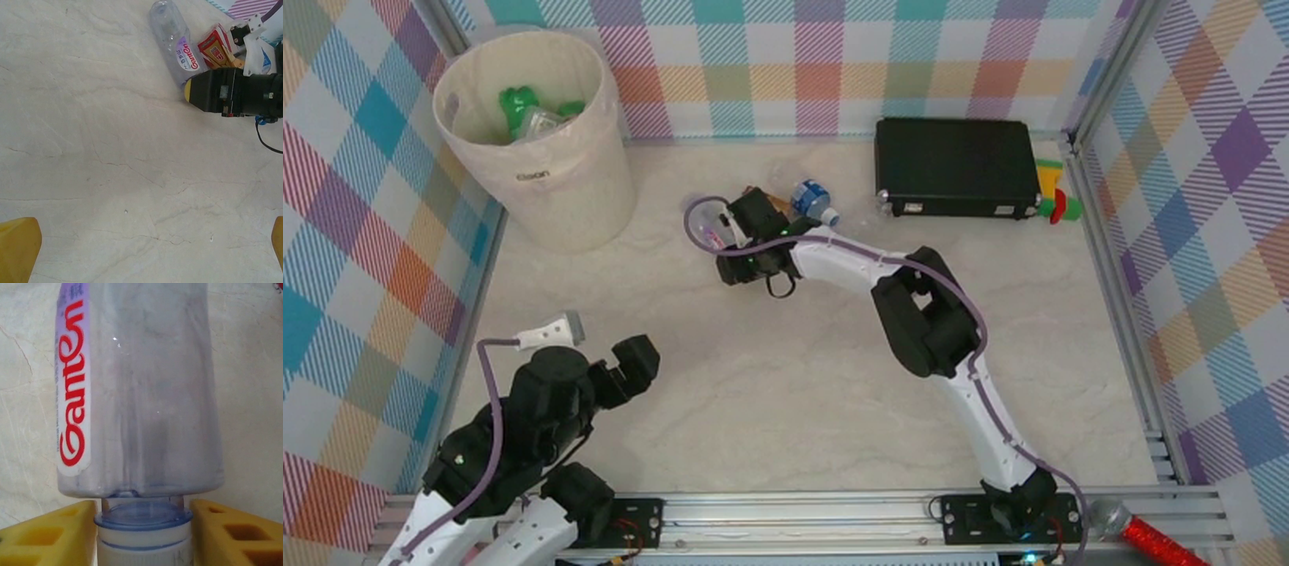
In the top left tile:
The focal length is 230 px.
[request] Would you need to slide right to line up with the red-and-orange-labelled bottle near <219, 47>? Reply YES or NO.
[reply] YES.
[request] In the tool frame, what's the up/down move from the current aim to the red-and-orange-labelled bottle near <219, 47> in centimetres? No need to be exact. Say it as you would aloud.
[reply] Up four centimetres.
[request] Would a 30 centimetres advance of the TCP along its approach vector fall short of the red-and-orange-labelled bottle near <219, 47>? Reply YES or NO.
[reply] YES.
